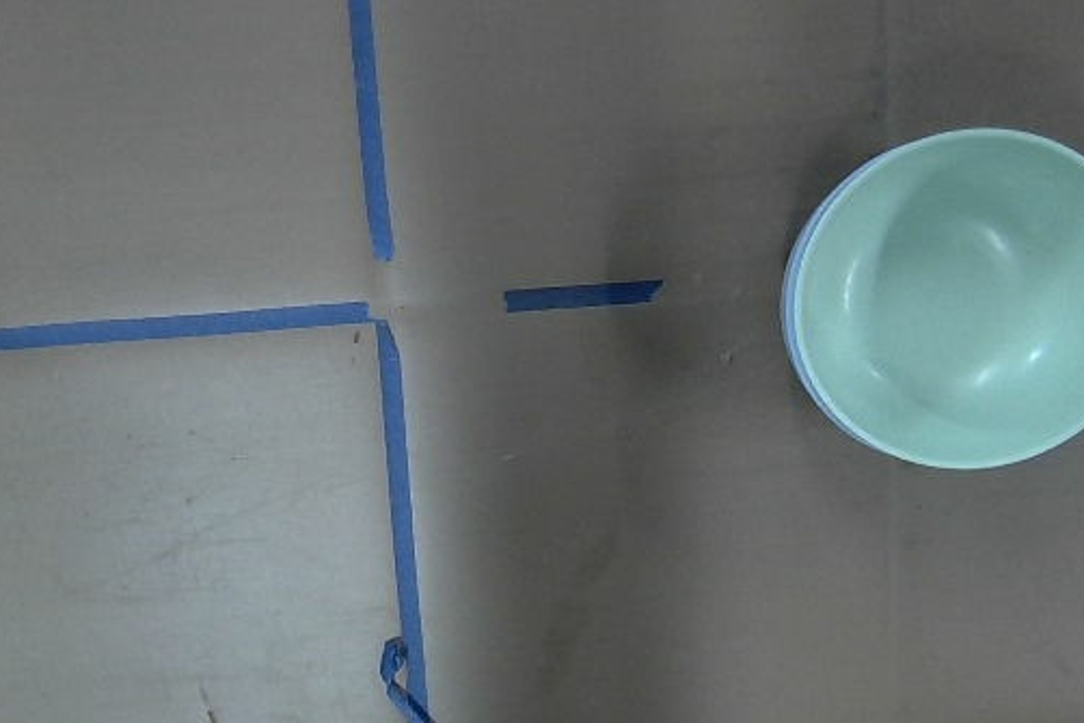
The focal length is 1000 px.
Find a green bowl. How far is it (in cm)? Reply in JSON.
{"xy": [974, 298], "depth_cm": 45.9}
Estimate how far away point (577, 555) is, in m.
0.485
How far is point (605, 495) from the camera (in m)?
0.482
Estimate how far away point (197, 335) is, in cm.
46.7
